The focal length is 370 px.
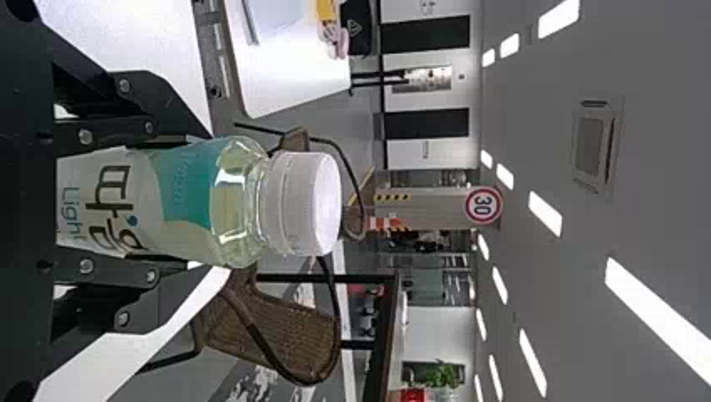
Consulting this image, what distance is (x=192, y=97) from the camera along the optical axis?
1.441ft

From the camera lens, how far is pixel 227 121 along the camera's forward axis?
6.646 feet

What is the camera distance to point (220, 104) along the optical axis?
1982 millimetres
